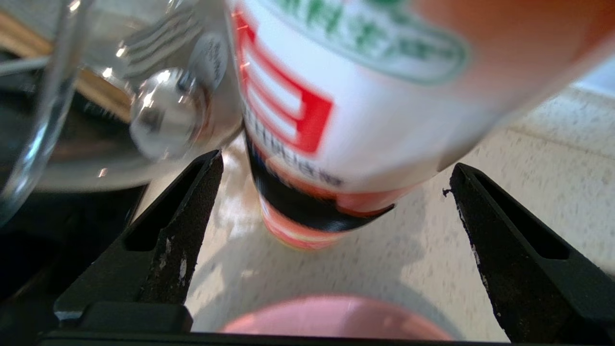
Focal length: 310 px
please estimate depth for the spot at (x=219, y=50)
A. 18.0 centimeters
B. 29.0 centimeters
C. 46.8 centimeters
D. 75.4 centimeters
A.
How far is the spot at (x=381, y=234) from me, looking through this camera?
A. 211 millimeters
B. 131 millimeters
A.
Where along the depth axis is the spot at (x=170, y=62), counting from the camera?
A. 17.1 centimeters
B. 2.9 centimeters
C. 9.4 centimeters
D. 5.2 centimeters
A.
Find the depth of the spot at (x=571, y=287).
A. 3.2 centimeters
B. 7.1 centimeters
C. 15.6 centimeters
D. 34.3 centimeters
B.
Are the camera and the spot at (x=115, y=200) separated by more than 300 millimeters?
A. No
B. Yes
A.
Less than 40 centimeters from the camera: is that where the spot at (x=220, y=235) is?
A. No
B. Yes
B.
